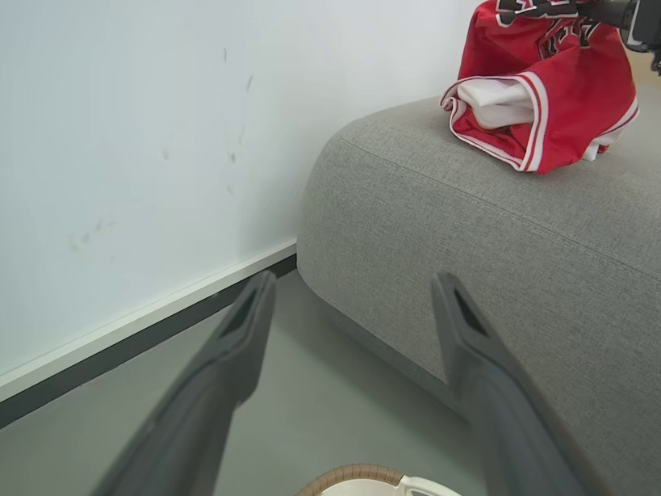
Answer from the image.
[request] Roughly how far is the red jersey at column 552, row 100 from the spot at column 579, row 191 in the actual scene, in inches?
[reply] 3.6 inches
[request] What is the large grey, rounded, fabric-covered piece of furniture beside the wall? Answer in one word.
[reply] Sofa
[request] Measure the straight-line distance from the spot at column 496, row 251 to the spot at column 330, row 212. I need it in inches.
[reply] 7.9 inches
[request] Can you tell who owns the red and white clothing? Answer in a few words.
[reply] No, the photo can't show that.
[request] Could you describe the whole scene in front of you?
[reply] I'm looking at a plain grey floor next to a white wall with some scuff marks and a dark strip along its base. To the right is a large grey upholstered seat with a bundled red and white garment on top. Two gripper fingers reach into the view, and part of a white object with a brown curved edge shows at the bottom.
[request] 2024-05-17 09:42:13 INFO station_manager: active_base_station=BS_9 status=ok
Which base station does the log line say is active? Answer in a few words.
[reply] BS_9
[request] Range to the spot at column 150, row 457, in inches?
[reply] 2.4 inches
